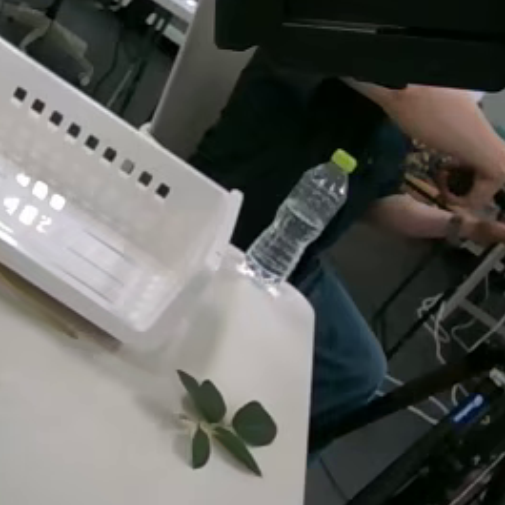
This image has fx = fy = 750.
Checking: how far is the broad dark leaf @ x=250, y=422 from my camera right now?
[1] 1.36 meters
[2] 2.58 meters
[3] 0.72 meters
[3]
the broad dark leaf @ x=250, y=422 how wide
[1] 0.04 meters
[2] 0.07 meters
[1]
